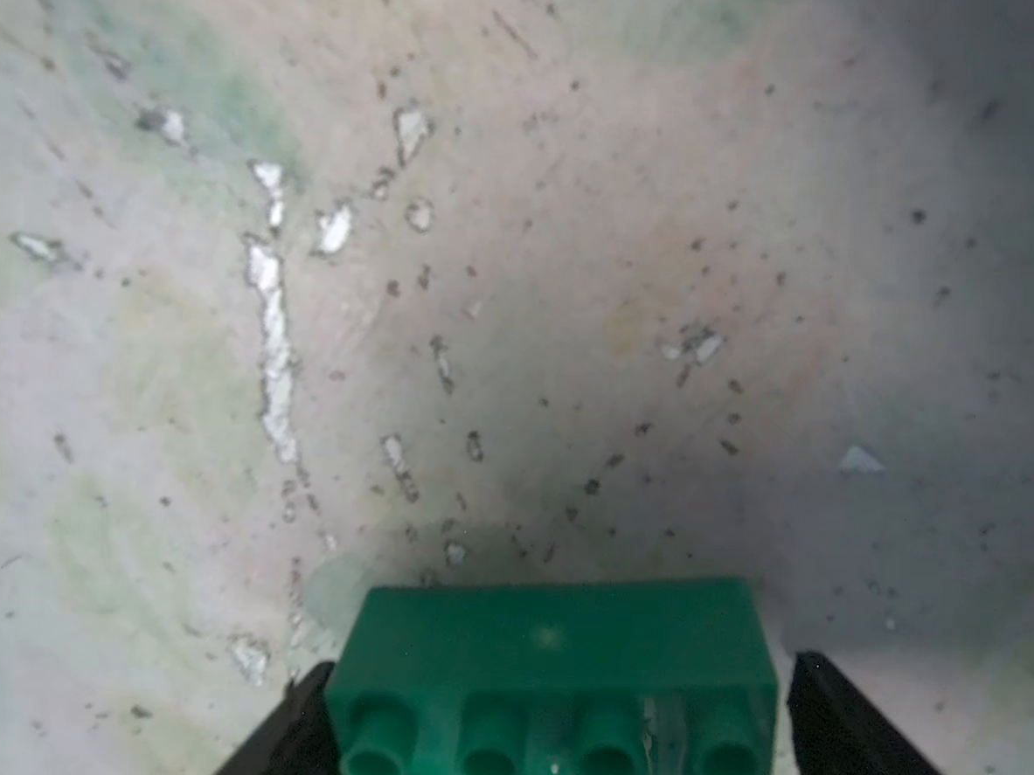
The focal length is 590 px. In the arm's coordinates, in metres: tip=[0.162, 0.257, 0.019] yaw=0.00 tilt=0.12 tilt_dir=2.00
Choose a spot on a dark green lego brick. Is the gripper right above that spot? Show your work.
Dark green lego brick: at (537, 711)
Going straight down, the gripper lands at: (557, 679)
Error right in the image ≈ -0.002 m
Error up in the image ≈ 0.009 m (as if seen from straight overhead; perspective puts the point's pixel below the landing spot)
Image right, in the arm's axes = (cos(yaw), sin(yaw)) = (cos(0.00), sin(0.00)) = (1.000, 0.000)
Image up, in the arm's axes = (-sin(yaw), cos(yaw)) = (0.000, 1.000)
Move = error right × image right + error up × image up = -0.002 × (1.000, 0.000) + 0.009 × (0.000, 1.000) = (-0.002, 0.009) m
New position = tip + move = (0.162, 0.257) + (-0.002, 0.009) = (0.160, 0.266) m
Length of the move = √((-0.002)² + 0.009²) = 0.009 m
Lined up (within 0.02 m)? 0.009 < 0.02, so yes
